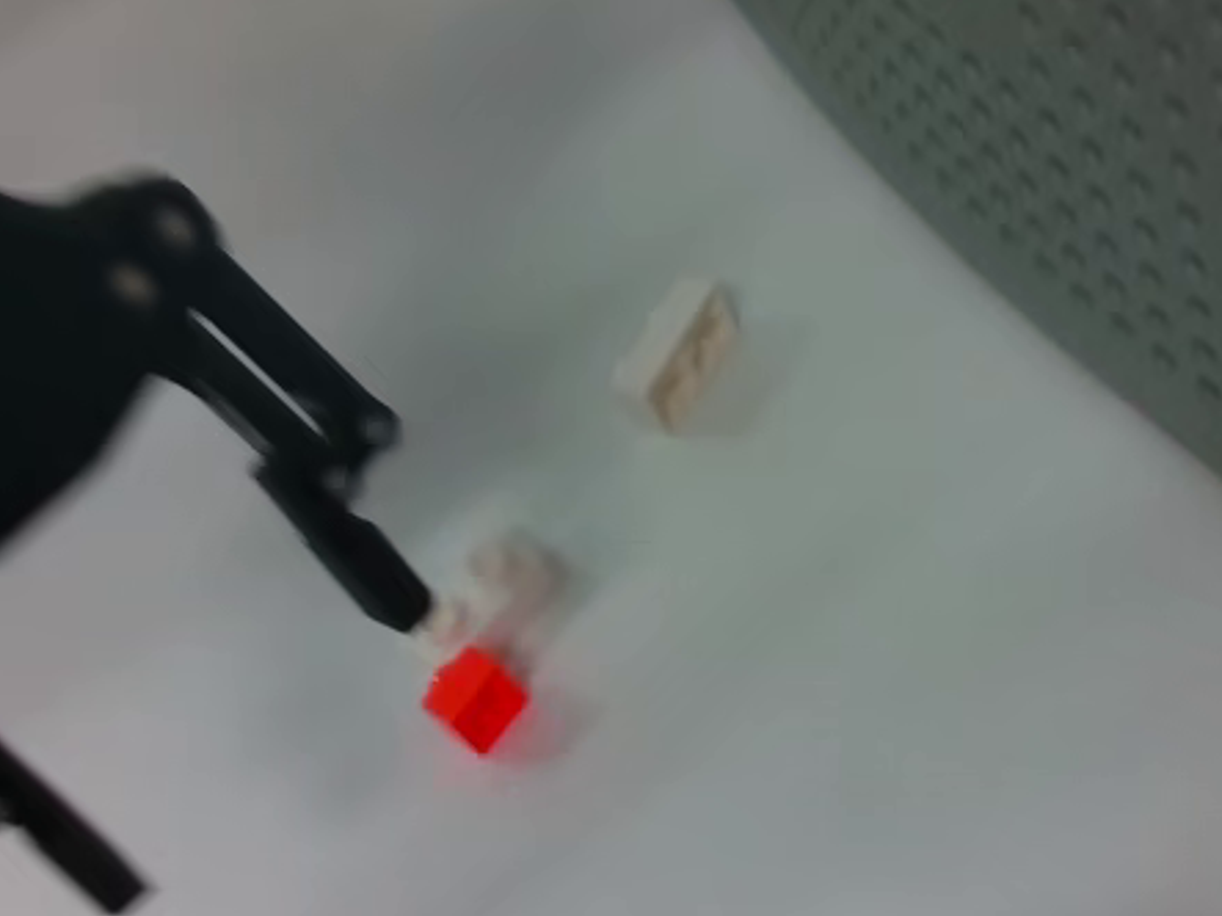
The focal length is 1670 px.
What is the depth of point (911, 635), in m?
0.311
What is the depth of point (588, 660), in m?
0.335
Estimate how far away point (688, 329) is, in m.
0.355
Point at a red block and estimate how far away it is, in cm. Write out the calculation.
Position in the image: (475, 693)
Edges: (442, 666), (512, 724)
Size in the image = √((512 − 442)² + (724 − 666)²) = 91 px
Actual size ≈ 1.8 cm
Distance = focal length × actual size / size in the image = 1670 × 1.8 / 91 = 33.0 cm
